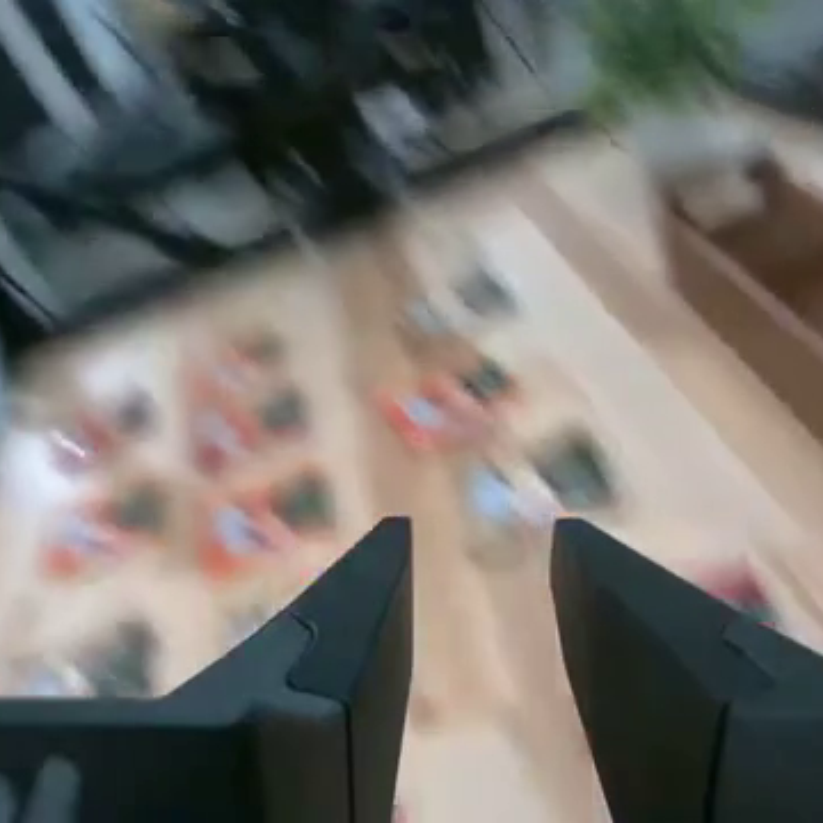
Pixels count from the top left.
Q: camera to the wooden tray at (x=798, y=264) distance pls
[A] 76 cm
[B] 9 cm
[C] 18 cm
[D] 37 cm
A: [D] 37 cm
Q: Is the wooden tray on the left or right of the gripper as seen in the photo?
[A] left
[B] right
A: [B] right
